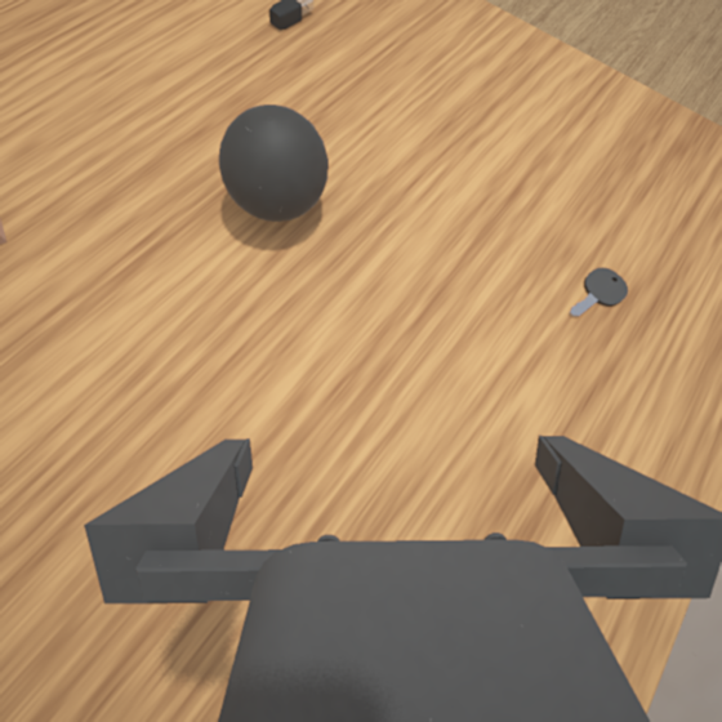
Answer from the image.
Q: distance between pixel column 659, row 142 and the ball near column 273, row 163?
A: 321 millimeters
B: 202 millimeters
A
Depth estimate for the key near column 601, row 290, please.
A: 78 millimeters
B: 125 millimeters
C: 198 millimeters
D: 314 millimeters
D
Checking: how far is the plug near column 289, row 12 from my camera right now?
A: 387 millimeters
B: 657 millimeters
A
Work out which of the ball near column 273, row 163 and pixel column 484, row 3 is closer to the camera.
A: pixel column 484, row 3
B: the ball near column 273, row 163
B
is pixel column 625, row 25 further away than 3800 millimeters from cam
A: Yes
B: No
B
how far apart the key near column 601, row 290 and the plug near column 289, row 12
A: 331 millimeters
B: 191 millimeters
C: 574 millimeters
A
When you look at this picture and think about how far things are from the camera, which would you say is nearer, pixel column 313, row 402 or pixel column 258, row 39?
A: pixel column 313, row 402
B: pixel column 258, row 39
A
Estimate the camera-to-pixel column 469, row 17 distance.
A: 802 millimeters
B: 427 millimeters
B
